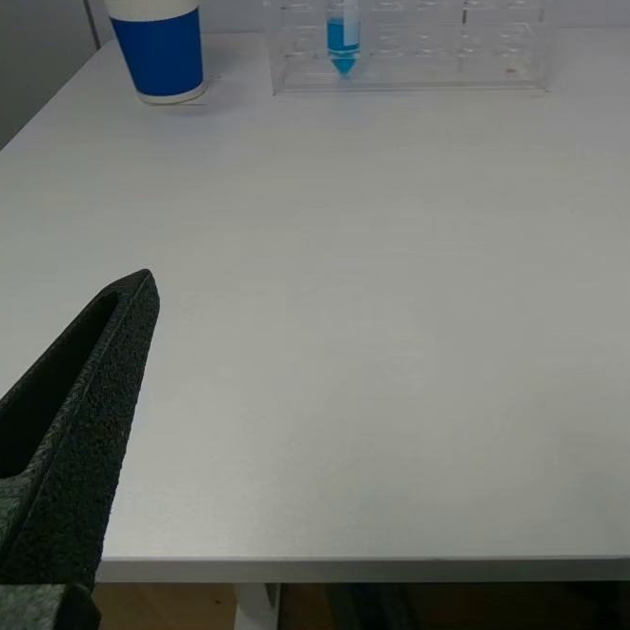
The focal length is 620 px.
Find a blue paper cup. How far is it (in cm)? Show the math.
Pixel: (152, 10)
Endpoints: (118, 38), (199, 33)
Size in the image = √((199 - 118)² + (38 - 33)²) = 81 px
Physical size ≈ 6.4 cm
Depth = focal length · physical size / size in the image = 620 · 6.4 / 81 = 49.0 cm
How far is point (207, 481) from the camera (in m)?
0.25
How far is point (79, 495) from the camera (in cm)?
8.6
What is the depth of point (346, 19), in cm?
51.8
